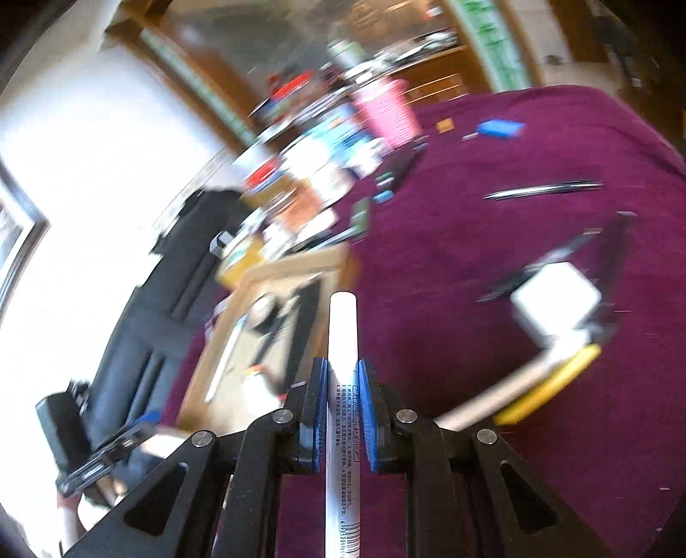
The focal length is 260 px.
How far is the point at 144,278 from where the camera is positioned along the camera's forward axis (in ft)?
3.498

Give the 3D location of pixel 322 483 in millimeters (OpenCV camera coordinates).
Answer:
(-14, 161, 184)

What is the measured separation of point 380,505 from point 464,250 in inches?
9.52

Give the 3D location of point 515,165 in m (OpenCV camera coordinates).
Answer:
(0.234, -0.173, 0.260)

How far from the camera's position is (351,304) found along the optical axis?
5.27 inches

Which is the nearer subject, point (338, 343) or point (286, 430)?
point (286, 430)

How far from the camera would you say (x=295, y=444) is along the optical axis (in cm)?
7.0

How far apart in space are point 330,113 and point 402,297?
1.255ft

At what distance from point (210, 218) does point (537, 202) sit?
148.1cm

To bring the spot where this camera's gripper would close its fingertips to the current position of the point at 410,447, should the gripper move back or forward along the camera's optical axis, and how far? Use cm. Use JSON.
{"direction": "back", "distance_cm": 6.3}

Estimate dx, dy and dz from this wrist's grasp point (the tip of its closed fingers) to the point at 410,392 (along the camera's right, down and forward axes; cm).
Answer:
(5.6, 4.1, 6.6)

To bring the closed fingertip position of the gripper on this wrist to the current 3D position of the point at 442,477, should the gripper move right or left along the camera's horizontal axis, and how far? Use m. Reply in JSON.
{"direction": "right", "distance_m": 0.024}

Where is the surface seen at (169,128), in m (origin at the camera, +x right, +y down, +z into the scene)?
(-1.157, -1.142, 1.245)

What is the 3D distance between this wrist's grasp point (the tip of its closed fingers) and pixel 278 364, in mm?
184

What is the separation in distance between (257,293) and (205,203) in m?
1.213

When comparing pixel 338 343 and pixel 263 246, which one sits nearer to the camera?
pixel 338 343

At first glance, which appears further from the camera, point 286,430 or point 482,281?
point 482,281

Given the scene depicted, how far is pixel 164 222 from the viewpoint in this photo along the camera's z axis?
1303 millimetres

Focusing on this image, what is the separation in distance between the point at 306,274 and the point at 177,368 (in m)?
1.036

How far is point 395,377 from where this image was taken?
211 mm

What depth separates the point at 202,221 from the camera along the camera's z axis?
128.0cm

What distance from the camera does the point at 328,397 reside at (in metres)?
0.110

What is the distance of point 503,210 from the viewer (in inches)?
9.33

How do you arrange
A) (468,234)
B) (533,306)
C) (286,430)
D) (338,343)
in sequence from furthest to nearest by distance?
1. (468,234)
2. (533,306)
3. (338,343)
4. (286,430)

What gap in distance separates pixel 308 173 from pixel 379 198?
5.21 inches

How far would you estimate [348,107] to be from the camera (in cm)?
41.6

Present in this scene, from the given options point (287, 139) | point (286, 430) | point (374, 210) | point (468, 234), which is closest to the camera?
point (286, 430)
